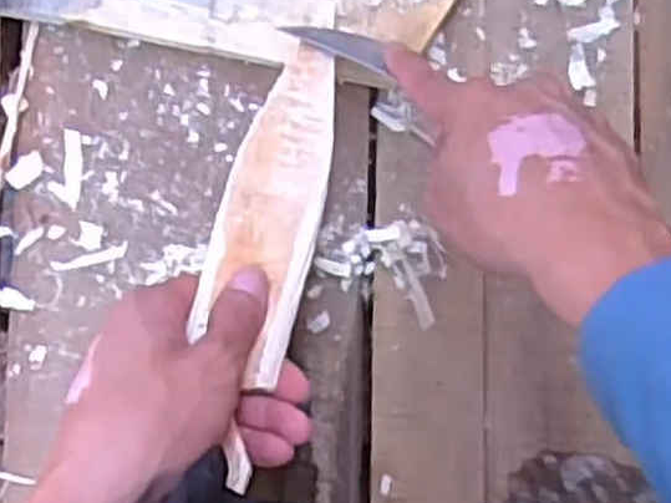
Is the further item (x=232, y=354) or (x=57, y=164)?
(x=57, y=164)

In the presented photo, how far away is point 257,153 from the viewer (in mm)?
490

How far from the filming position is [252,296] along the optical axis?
45.1cm

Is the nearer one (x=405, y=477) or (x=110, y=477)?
(x=110, y=477)

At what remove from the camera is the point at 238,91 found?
1.808 feet

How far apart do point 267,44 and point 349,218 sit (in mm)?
104

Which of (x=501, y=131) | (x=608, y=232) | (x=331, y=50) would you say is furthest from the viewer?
(x=331, y=50)

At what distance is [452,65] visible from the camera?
554mm

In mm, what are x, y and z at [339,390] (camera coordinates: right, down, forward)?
(2, 76, 545)

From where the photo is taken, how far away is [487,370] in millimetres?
547

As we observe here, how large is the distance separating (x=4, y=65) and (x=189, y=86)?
0.100 metres

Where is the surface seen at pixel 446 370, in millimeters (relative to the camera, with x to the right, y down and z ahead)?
(61, 66, 548)

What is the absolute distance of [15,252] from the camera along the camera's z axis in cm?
55.1

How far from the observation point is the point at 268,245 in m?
0.471

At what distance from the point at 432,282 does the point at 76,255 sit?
0.194m

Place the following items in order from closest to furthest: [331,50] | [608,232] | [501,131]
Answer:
1. [608,232]
2. [501,131]
3. [331,50]

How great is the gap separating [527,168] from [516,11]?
0.682 ft

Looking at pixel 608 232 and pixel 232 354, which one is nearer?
pixel 608 232

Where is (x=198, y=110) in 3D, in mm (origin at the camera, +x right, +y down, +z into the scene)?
(-75, -78, 551)

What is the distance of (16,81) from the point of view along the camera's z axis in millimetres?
553

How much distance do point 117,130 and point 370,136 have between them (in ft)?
0.454

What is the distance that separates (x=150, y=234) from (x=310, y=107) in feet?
0.385

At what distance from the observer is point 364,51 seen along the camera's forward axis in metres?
0.515
